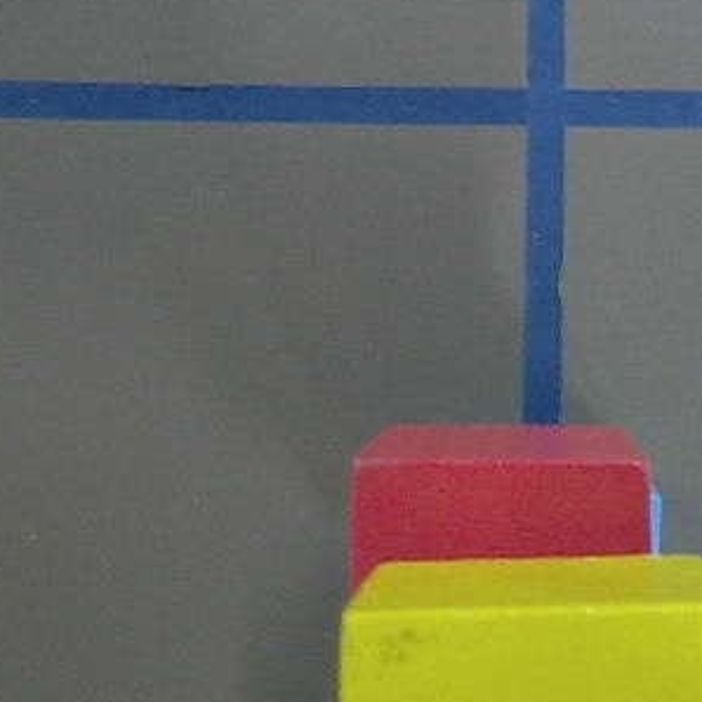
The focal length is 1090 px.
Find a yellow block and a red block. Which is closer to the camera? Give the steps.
Yellow block: at (566, 658), depth ~ 13.2 cm
Red block: at (498, 500), depth ~ 18.3 cm
Compare the depths: 13.2 < 18.3
Closer: yellow block
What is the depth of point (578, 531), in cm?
18.1
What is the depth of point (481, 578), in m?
0.151
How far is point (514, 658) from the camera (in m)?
0.132
